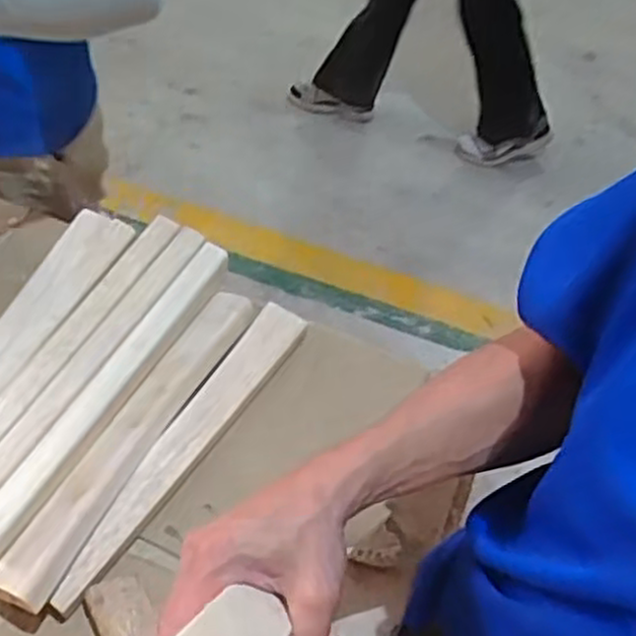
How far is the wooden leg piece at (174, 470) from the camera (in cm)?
74.1
